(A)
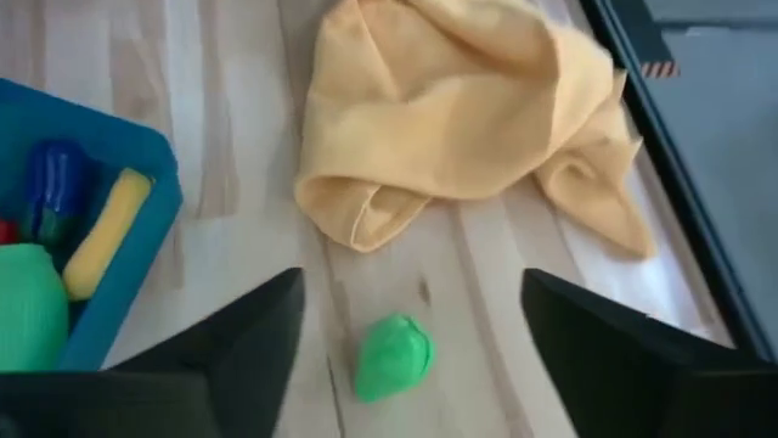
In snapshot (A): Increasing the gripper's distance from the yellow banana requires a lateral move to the right.
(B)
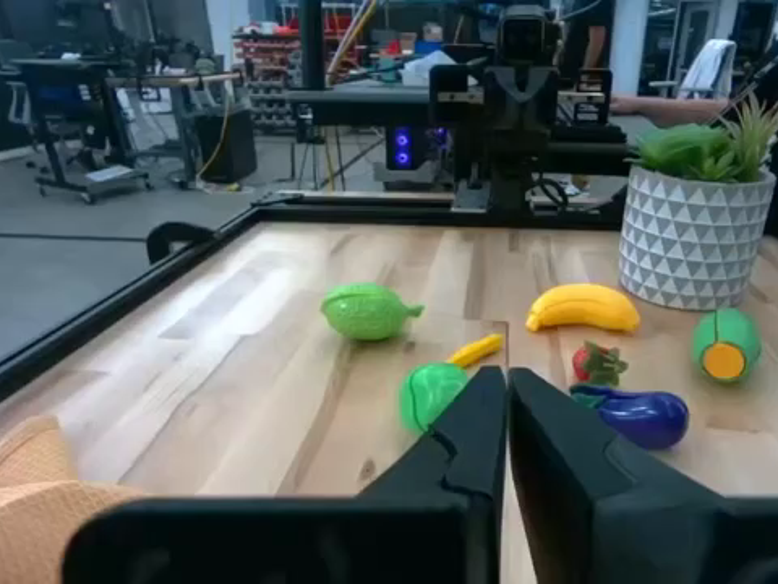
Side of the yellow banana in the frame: right.
